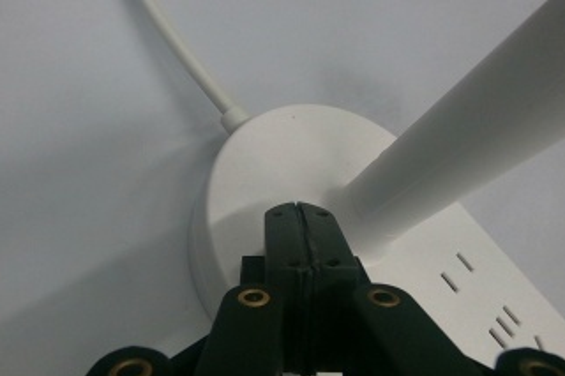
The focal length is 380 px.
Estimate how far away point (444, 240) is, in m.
0.138
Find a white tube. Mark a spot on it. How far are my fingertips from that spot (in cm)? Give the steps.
Where the fingertips would meet: at (292, 237), depth ≈ 11.4 cm
White tube: at (551, 80), depth ≈ 6.3 cm
Ahead = object depth - fingertip depth = 6.3 - 11.4 = -5.1 cm
Right of the fingertips ≈ 3.9 cm
Down from the fingertips ≈ -2.9 cm
Straight-line distance = sqrt(ahead^2 + right^2 + down^2) = sqrt((-5.1)^2 + 3.9^2 + (-2.9)^2) = 7.0 cm
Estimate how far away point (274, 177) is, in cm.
12.4
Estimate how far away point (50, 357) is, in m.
0.107
